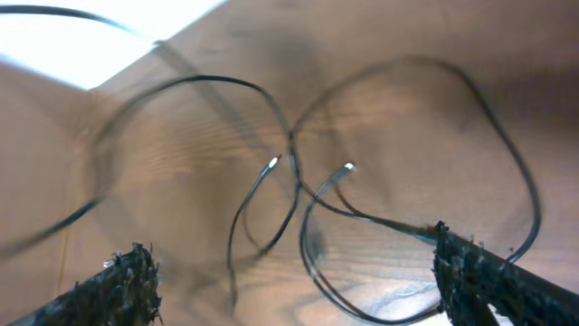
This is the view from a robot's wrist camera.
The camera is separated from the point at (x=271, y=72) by 447 mm.
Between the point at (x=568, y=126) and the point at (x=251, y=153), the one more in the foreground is the point at (x=568, y=126).
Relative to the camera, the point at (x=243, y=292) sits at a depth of 402 mm.
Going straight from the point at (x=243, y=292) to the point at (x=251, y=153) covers 196 mm.
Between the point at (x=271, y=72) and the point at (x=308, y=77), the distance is 69 mm.
